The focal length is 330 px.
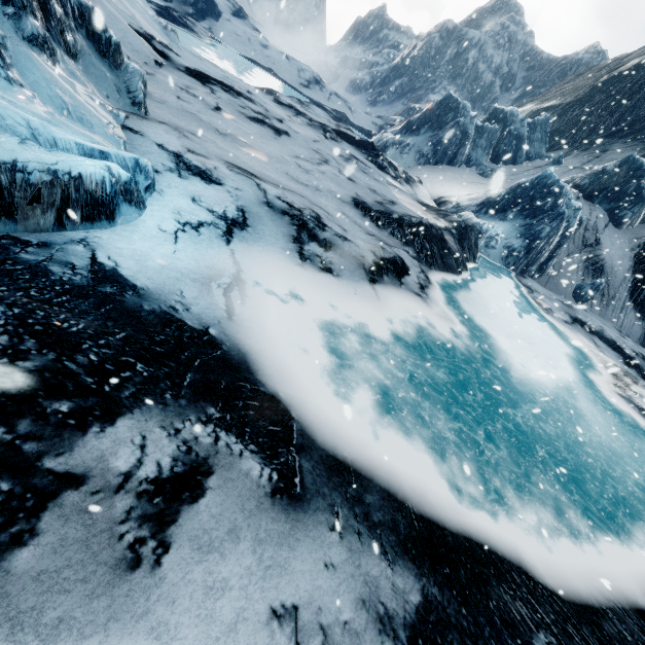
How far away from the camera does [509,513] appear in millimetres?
4951

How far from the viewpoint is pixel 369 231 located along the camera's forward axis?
435 inches

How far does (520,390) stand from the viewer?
8.69m

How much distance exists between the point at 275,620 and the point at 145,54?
16341 millimetres

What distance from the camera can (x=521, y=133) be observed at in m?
34.1

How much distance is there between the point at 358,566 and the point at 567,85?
55.4m

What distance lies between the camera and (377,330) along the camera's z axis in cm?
683

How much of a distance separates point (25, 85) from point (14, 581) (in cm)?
669

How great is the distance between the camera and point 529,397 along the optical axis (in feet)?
28.4

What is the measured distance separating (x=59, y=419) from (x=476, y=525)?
4751 millimetres

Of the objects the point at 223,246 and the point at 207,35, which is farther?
the point at 207,35

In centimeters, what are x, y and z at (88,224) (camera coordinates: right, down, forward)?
(-312, -130, 441)

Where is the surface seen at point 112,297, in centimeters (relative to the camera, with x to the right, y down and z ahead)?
(-224, -26, 352)

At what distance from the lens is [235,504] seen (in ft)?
8.55

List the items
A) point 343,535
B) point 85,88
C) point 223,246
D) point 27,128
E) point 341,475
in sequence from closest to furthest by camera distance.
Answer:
point 343,535 < point 341,475 < point 27,128 < point 223,246 < point 85,88

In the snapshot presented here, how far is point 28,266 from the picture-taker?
3199mm

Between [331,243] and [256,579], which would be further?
[331,243]

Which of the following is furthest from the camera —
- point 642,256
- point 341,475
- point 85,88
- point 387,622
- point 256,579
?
point 642,256

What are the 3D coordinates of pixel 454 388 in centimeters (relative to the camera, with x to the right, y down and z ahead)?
(280, 140, 698)

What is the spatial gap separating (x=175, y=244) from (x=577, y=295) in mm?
26268

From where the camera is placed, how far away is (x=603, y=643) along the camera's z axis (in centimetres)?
358

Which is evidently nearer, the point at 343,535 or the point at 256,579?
the point at 256,579

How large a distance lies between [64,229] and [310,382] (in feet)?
12.3
